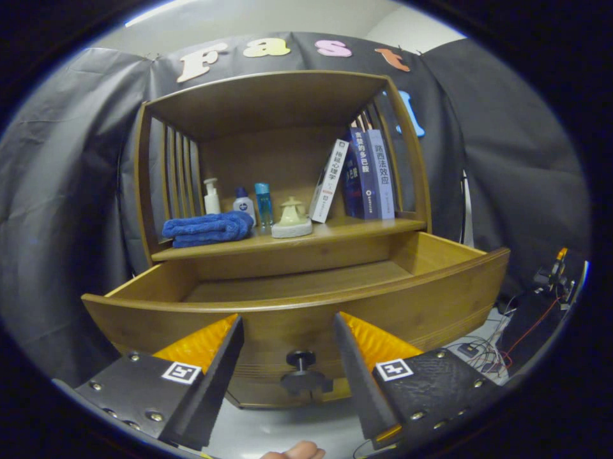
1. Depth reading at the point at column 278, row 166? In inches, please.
~25.7 in
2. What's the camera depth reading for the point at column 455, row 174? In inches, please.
~30.9 in
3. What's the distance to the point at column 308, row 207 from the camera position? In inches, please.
~26.7 in
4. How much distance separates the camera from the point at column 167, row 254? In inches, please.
~12.7 in
